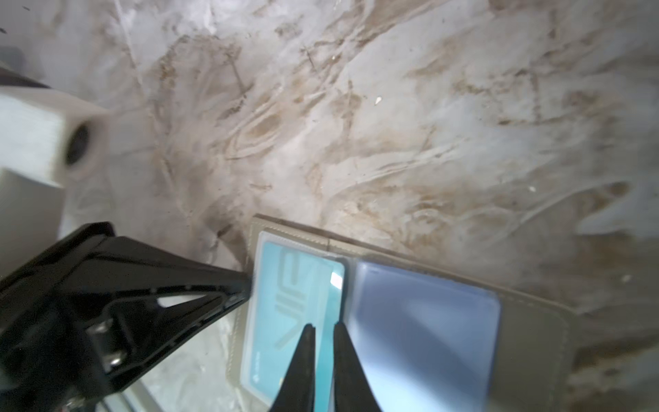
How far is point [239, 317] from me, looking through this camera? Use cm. approximately 15.5 centimeters
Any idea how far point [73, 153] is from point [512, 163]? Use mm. approximately 186 millimeters
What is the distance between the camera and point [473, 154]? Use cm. approximately 10.1 centimeters
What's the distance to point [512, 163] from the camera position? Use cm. approximately 9.6 centimeters
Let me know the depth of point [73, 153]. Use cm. approximately 9.9 centimeters
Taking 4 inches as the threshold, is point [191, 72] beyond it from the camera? yep
